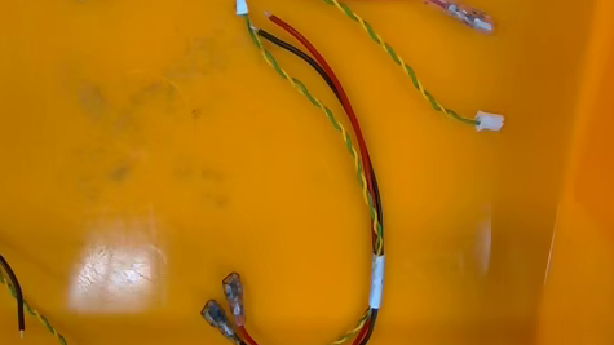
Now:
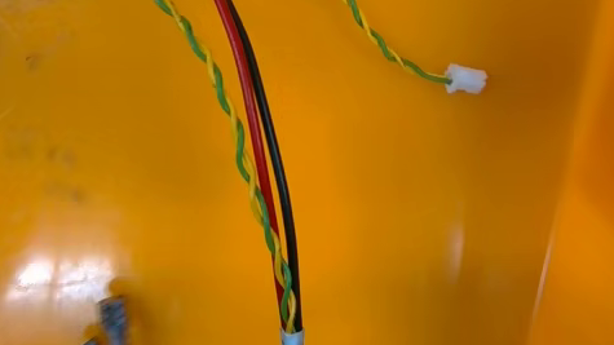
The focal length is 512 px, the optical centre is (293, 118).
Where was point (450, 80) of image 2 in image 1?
[478, 122]
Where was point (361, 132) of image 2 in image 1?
[417, 157]
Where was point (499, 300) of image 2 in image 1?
[517, 276]
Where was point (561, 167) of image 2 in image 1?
[559, 180]
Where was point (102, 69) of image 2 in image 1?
[242, 117]
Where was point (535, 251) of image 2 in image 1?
[542, 240]
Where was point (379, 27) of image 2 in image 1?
[430, 89]
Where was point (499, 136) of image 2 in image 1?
[514, 159]
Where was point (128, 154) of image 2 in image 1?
[256, 173]
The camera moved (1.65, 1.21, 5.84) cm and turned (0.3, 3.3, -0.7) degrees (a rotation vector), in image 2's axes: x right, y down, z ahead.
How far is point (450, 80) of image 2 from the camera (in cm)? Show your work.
Match in image 1: (478, 122)
Lens distortion: small
Without the rotation = (478, 122) rotated by (-0.3, -3.3, 0.7) degrees = (445, 127)
Parallax in y = 127 − 80 = 47 px
Pixels from centre = 127 − 118 = 9 px
Depth = (focal length × move down − pixels from centre × move ahead) / parallax = (512 × 1.21 − 9 × 5.84) / 47 = (619.52 − 52.56) / 47 = 566.96 / 47 = 12.1 cm
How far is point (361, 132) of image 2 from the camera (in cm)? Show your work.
Match in image 1: (417, 157)
Lens distortion: small
Without the rotation = (417, 157) rotated by (-0.3, -3.3, 0.7) degrees = (386, 161)
Parallax in y = 161 − 132 = 29 px
Pixels from centre = 161 − 118 = 43 px
Depth = (focal length × move down − pixels from centre × move ahead) / parallax = (512 × 1.21 − 43 × 5.84) / 29 = (619.52 − 251.12) / 29 = 368.4 / 29 = 12.7 cm
